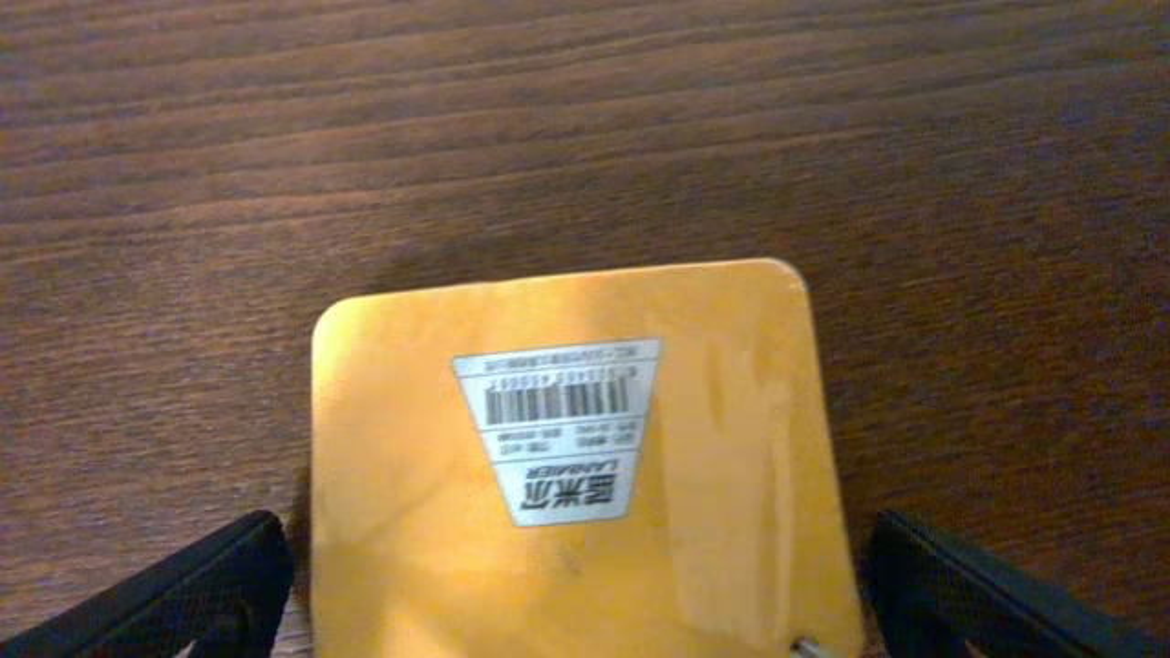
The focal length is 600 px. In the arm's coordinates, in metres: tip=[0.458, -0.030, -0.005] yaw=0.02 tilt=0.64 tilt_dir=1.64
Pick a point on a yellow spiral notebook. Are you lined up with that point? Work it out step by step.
Yellow spiral notebook: pixel (578, 503)
Where the gripper would land if it went straight down: (580, 540)
Offset right in the picture ≈ 0.000 m
Offset up in the picture ≈ 0.007 m
Picture right, in the arm's axes = (cos(yaw), sin(yaw)) = (cos(0.02), sin(0.02)) = (1.000, 0.020)
Picture up, in the arm's axes = (-sin(yaw), cos(yaw)) = (-0.020, 1.000)
Move = offset right * picture right + offset up * picture up = 0.000 * (1.000, 0.020) + 0.007 * (-0.020, 1.000) = (0.000, 0.007) m
Goal = tip + move = (0.458, -0.030) + (0.000, 0.007) = (0.458, -0.023) m
Length of the move = sqrt(0.000^2 + 0.007^2) = 0.007 m
Lined up (within 0.02 m)? 0.007 < 0.02, so yes
